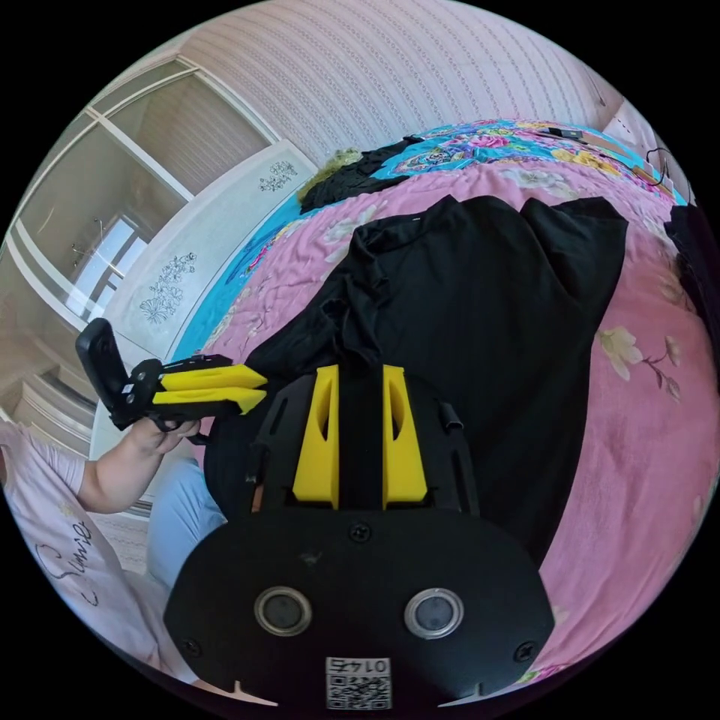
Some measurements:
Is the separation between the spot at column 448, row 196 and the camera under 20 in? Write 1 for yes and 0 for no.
1
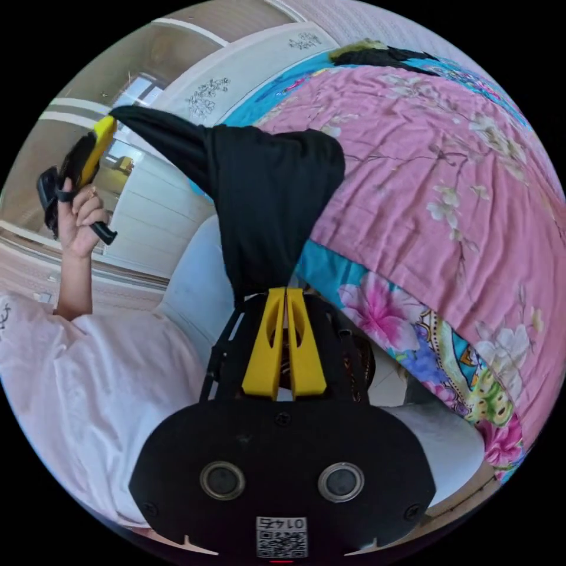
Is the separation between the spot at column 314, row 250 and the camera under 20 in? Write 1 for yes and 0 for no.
1
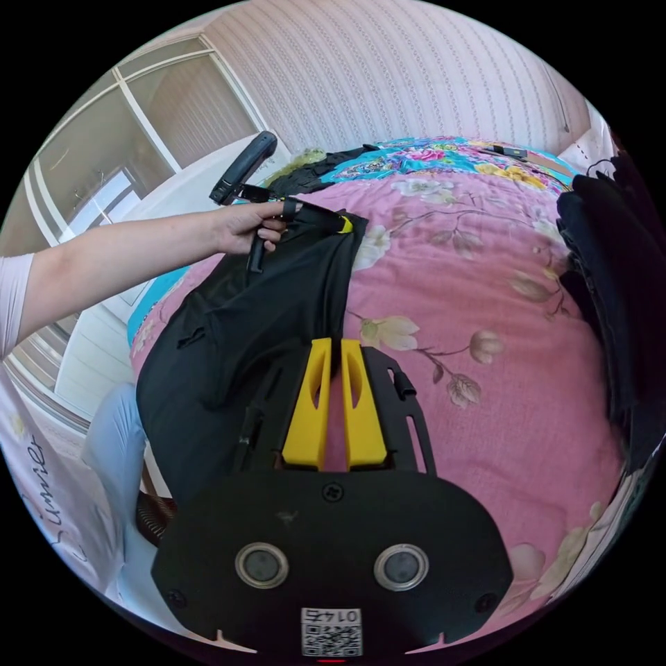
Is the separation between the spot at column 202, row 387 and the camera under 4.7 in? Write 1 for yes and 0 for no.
0
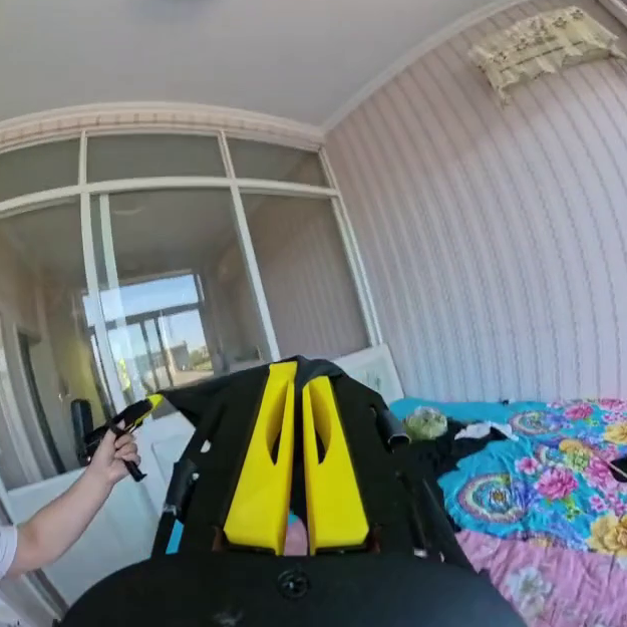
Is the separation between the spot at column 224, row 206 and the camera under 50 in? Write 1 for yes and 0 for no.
0
